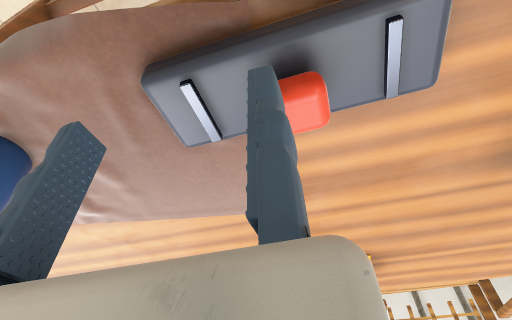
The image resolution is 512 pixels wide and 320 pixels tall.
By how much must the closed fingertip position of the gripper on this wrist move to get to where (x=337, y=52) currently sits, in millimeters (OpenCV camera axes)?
(49, -31, 35)

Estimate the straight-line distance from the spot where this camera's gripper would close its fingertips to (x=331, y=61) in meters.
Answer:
0.067

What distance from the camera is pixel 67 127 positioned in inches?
5.57

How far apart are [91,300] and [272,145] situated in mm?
60

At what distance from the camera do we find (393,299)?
222.8 cm

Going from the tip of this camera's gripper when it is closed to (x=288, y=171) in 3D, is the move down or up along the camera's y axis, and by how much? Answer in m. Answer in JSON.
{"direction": "down", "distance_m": 0.036}

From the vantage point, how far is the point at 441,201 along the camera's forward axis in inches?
13.16

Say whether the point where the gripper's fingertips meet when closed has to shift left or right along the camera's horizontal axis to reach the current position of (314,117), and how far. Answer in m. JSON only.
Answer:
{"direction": "right", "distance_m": 0.035}

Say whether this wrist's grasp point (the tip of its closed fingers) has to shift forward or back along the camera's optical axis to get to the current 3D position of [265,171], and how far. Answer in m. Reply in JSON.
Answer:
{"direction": "back", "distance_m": 0.051}

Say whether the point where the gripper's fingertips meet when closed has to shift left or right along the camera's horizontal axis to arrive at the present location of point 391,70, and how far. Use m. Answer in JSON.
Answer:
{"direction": "right", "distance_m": 0.083}

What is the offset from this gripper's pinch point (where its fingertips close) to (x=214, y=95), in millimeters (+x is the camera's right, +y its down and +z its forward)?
(-26, -10, 55)

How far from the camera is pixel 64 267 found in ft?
1.488

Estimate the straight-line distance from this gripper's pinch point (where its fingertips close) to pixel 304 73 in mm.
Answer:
43

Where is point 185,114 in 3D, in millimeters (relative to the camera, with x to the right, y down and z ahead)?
(-50, -32, 199)

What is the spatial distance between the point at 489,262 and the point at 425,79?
0.465 metres

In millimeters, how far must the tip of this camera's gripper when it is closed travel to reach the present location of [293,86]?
32

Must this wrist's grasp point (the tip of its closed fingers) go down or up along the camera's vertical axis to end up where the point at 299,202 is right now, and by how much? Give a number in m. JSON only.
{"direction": "down", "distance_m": 0.044}

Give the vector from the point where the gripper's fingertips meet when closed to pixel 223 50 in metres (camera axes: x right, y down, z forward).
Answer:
(-0.018, -0.033, 0.037)

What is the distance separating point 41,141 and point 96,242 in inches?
7.80

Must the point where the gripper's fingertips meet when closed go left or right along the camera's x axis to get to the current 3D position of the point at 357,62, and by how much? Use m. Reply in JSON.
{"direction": "right", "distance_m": 0.063}
